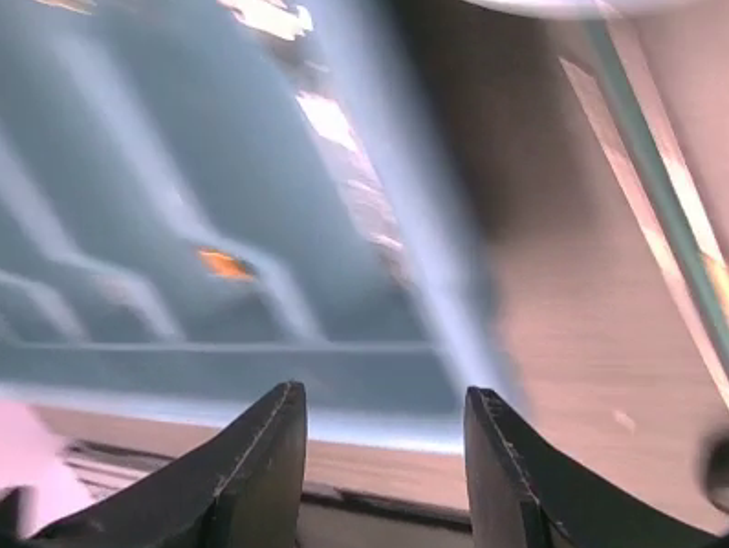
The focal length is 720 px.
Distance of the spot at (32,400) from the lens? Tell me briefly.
In this image, the depth of the spot at (32,400) is roughly 0.528m.
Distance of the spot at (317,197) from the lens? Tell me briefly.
In this image, the depth of the spot at (317,197) is roughly 0.349m.
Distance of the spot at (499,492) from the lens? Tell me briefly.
In this image, the depth of the spot at (499,492) is roughly 0.096m.
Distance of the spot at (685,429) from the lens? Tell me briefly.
In this image, the depth of the spot at (685,429) is roughly 0.330m.
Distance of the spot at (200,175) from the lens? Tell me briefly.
In this image, the depth of the spot at (200,175) is roughly 0.360m.
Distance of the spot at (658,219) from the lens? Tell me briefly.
In this image, the depth of the spot at (658,219) is roughly 0.277m.
